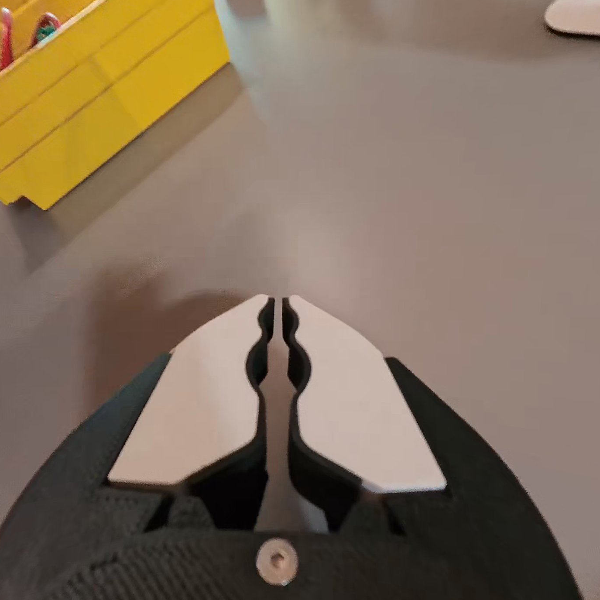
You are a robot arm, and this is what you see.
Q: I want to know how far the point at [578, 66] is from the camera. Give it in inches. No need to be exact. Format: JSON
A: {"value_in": 10}
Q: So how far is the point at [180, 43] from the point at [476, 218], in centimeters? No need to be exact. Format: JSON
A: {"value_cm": 34}
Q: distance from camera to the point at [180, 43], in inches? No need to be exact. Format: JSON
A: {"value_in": 14}
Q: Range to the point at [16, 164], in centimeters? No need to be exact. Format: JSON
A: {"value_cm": 32}
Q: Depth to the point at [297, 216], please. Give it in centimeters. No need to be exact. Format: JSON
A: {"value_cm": 25}
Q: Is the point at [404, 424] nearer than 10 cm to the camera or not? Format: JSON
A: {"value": true}
